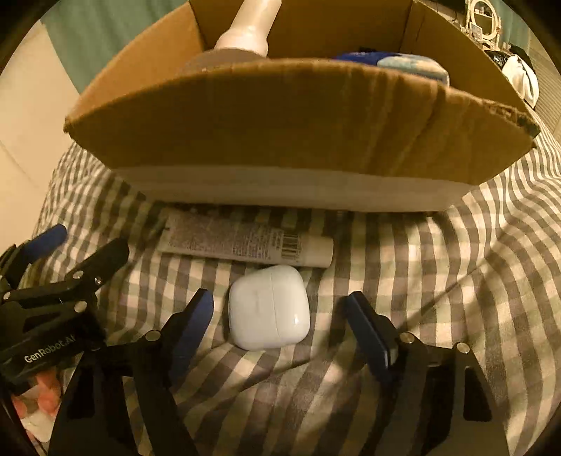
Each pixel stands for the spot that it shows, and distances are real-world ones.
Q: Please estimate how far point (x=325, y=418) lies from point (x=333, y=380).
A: 0.8 in
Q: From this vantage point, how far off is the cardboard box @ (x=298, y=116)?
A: 1.9 in
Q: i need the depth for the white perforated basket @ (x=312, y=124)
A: white perforated basket not found
